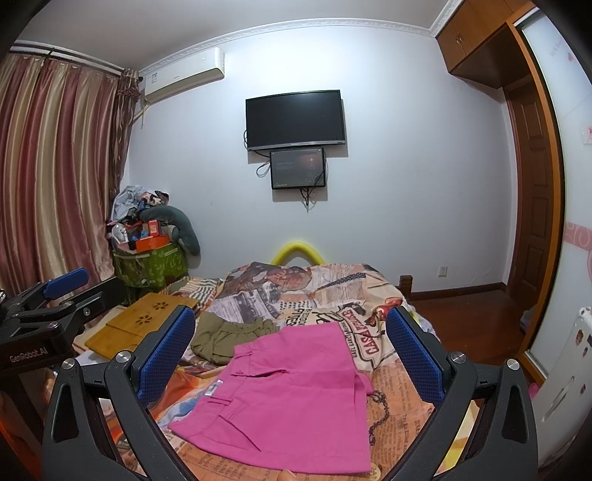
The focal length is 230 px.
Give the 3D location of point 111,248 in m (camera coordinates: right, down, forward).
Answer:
(-1.588, 0.018, 1.580)

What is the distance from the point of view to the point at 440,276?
5.541 ft

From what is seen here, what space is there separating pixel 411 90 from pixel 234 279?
6.279ft

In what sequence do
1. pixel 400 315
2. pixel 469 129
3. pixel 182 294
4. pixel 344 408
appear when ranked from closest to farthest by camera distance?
pixel 400 315 → pixel 344 408 → pixel 182 294 → pixel 469 129

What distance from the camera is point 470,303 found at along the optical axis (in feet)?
5.036

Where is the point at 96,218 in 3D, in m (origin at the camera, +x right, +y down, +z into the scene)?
(-1.672, -0.239, 1.447)

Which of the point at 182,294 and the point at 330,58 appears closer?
the point at 182,294

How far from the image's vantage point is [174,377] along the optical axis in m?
0.476

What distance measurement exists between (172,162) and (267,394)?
6.655 ft

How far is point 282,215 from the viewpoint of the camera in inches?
69.28

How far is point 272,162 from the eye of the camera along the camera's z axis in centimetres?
160.0

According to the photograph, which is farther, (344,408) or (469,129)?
(469,129)

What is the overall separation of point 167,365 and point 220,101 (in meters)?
2.062

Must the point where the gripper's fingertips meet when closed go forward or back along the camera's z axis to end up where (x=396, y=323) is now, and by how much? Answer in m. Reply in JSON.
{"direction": "back", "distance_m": 0.027}

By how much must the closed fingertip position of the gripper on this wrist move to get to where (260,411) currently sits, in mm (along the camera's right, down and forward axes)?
(-53, 253, 193)

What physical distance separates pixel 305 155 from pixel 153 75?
176.3 centimetres

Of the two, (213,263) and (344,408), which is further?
(213,263)

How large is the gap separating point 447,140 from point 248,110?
1.623 m

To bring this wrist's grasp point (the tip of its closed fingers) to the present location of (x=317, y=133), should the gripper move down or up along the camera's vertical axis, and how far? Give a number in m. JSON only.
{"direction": "up", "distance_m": 0.849}

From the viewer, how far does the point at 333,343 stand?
56.6 centimetres

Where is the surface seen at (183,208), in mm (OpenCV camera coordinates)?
(-946, -331, 1863)

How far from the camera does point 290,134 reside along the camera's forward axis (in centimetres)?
153.6

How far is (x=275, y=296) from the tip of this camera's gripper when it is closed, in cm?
81.4

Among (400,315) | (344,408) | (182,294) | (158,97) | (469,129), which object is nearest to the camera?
(400,315)

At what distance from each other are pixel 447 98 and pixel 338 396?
2.197m

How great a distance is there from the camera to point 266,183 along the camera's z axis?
171.9cm

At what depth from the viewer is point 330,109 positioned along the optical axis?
1447mm
